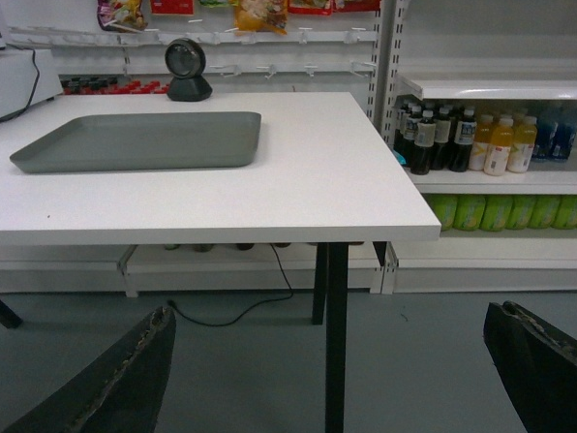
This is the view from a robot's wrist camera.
nearer the camera? the surface at (353, 30) or the surface at (329, 161)
the surface at (329, 161)

dist the surface at (316, 198) to the surface at (377, 140)? Roughly is fine. Say it as you would aloud.
twenty-six centimetres

how far apart the surface at (379, 11) and the surface at (136, 297)
Roughly is fine. Say it as you would aloud.
one hundred thirty-six centimetres

Let me know the depth of the surface at (437, 141). Roughly is fine. Say it as you would aloud.
one hundred thirty-four centimetres

Estimate how far from the lens the surface at (379, 11) is. Roughly is fine. Say it as you would aloud.
one hundred thirty-seven centimetres

closest to cam between the surface at (316, 198) and the surface at (136, 297)?
the surface at (316, 198)

The surface at (377, 140) is how far from the camera? Roughly is fine. Say it as you would aloud.
sixty-eight centimetres

